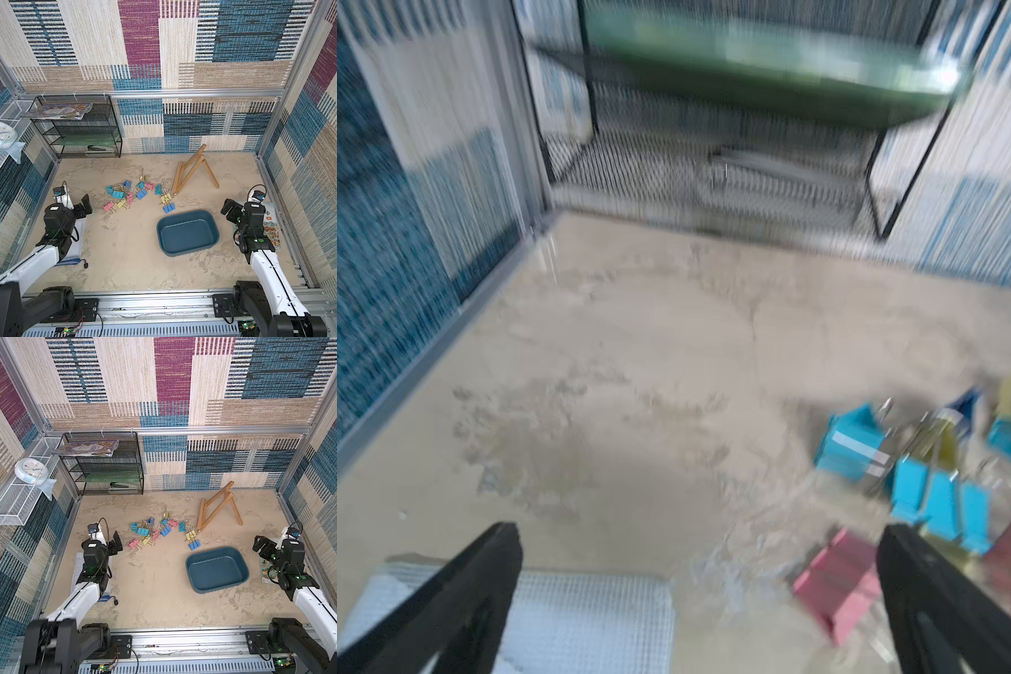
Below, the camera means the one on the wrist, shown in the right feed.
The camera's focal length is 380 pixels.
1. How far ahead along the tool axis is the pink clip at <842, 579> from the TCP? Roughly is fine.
roughly 7 cm
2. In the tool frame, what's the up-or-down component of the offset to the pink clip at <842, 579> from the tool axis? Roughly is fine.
12 cm down
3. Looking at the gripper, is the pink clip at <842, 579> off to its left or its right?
right
